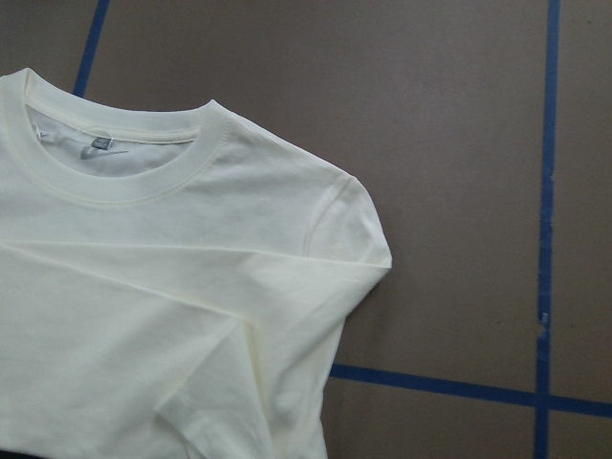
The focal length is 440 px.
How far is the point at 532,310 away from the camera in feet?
1.102

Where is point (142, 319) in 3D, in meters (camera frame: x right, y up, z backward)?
(-0.124, -0.070, -0.335)

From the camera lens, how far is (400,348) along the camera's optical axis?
0.331 metres

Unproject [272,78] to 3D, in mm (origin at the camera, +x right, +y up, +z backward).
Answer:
(-30, 129, -381)

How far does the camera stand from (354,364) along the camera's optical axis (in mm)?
329

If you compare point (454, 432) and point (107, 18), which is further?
point (107, 18)

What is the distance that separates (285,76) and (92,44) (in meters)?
0.174

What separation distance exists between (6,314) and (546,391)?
16.03 inches

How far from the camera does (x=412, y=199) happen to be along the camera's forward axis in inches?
14.04

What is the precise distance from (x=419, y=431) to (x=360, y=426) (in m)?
0.042

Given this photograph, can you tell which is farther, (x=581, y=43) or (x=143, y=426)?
(x=581, y=43)

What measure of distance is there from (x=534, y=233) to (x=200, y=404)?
0.286 m

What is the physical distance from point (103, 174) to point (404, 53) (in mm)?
275

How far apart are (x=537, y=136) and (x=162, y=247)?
31.9 centimetres

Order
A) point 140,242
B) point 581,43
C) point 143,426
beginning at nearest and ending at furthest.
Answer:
point 143,426
point 140,242
point 581,43

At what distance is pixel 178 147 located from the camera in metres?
0.367

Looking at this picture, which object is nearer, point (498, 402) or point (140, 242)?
point (498, 402)

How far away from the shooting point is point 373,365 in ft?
1.079

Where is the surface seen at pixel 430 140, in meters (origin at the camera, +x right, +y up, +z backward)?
(0.103, 0.073, -0.367)

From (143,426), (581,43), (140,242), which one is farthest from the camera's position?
(581,43)

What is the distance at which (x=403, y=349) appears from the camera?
0.331 m

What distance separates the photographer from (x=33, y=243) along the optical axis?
34.7 cm

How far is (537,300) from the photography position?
33.7cm
